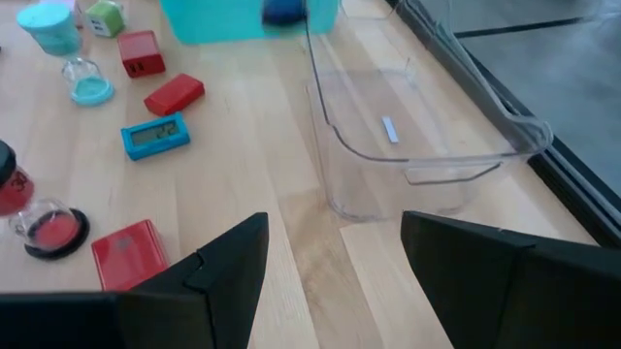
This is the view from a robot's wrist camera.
The axial distance from the jaws to the blue clock near [160, 135] is 9in.
The small blue sand timer near [46, 18] sits 14in from the gripper's fingertips.
Per the wrist feed, pointing the jaws at the red block near [181, 90] needs a move up.
